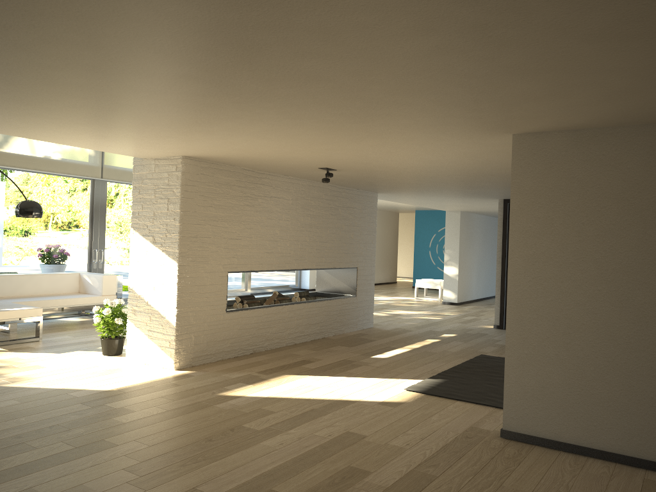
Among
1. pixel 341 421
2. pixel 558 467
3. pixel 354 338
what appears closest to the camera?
pixel 558 467

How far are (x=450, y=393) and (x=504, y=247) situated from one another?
435 cm

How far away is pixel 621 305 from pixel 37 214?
580 cm

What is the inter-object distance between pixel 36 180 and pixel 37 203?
7.08 ft

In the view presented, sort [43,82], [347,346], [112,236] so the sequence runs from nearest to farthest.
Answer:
[43,82]
[347,346]
[112,236]

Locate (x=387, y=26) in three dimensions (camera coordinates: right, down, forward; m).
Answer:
(0.20, -0.72, 1.92)

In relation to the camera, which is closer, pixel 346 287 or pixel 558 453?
pixel 558 453

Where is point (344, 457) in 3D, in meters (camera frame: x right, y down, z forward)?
(0.10, 1.24, 3.21)

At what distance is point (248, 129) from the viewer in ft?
12.6

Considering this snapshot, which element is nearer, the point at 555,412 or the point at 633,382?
the point at 633,382

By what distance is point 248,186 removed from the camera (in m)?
5.94

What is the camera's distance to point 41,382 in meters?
4.60

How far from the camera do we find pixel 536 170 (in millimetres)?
3564

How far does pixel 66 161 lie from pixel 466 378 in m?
6.63

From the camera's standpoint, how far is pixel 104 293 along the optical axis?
7771 millimetres

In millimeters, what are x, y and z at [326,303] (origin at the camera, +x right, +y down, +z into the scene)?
(-20, 829, 7214)

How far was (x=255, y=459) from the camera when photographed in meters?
3.15

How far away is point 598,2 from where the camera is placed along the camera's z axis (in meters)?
1.68

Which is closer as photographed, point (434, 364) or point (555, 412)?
point (555, 412)

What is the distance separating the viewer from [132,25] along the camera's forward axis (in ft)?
6.57

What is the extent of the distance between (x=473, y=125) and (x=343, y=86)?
1.12 m

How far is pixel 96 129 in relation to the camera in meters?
4.00

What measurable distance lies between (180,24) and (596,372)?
294cm
